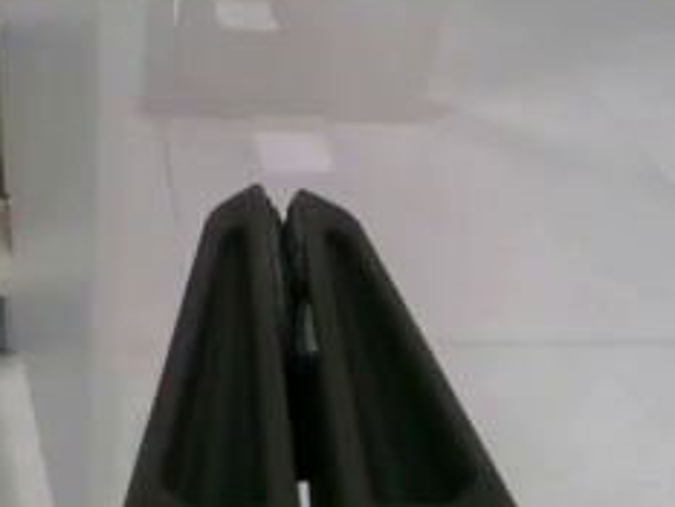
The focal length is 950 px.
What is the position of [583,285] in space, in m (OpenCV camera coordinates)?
(0.303, 0.041, 1.246)

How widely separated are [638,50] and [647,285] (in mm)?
656

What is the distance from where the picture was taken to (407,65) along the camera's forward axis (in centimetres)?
146.1

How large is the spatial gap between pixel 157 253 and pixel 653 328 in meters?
0.61

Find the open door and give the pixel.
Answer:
[76,70]

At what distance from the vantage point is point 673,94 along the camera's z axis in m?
1.66

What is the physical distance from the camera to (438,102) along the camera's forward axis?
1518 millimetres

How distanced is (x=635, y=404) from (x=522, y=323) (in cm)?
15.6

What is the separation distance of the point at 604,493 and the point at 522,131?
658 millimetres

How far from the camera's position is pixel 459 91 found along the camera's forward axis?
5.122ft

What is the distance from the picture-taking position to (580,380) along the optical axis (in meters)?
1.11

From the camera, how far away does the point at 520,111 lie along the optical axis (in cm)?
154.0

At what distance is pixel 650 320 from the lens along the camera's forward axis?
1.21m

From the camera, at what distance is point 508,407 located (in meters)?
1.06

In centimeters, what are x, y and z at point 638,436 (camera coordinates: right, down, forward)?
(31.4, 19.5, 106.0)
